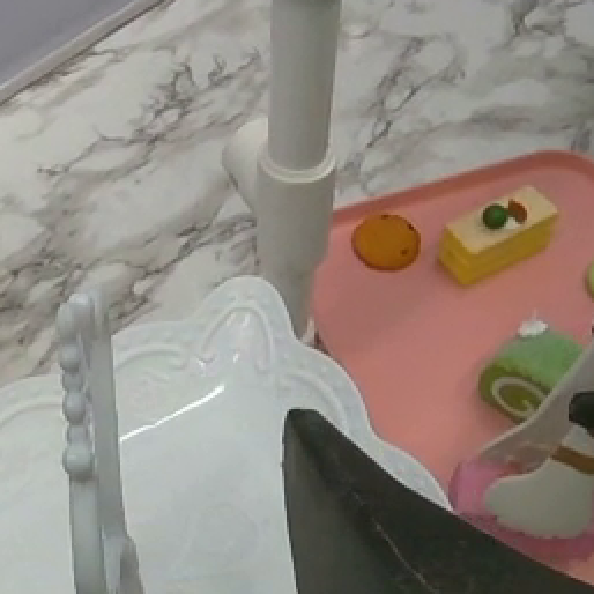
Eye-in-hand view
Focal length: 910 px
To guide a person at the camera from the small orange round pastry near (384, 239) to the yellow cake slice near (509, 232), do I say go left or right? -> Right.
Using column numbers that increase to the right, is the column of the small orange round pastry near (384, 239) the smaller number compared with the yellow cake slice near (509, 232)? -> Yes.
